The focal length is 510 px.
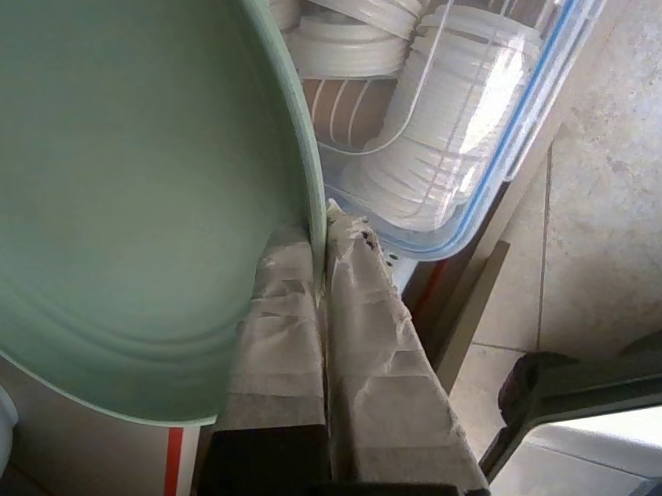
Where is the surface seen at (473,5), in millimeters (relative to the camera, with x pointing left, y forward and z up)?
(-84, 311, 144)

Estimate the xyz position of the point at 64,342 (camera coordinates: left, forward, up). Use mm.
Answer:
(109, 195, -39)

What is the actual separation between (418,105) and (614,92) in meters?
0.316

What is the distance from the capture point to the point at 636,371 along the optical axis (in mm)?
450

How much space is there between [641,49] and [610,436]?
0.368 metres

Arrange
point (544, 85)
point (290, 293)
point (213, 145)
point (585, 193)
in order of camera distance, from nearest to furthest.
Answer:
point (290, 293) < point (213, 145) < point (544, 85) < point (585, 193)

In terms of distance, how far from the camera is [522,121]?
0.309 metres

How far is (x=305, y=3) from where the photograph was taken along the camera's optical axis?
1.134ft

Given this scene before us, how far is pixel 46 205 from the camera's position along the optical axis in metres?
0.186

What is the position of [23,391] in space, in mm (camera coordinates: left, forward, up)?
(219, 336, -103)

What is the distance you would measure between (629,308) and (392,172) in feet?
1.420

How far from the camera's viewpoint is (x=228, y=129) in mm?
142

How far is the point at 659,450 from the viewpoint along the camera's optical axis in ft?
1.406

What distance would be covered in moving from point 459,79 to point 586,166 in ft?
1.100

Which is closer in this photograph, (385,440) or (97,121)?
(385,440)

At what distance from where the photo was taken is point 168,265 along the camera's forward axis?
182 mm

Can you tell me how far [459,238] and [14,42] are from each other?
0.287 meters

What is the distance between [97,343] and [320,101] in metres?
0.258

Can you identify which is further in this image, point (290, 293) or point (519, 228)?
point (519, 228)

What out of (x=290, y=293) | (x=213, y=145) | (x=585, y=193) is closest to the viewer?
(x=290, y=293)

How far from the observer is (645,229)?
0.593 meters

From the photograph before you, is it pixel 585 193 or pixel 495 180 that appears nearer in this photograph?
pixel 495 180

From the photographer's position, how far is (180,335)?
0.187 m
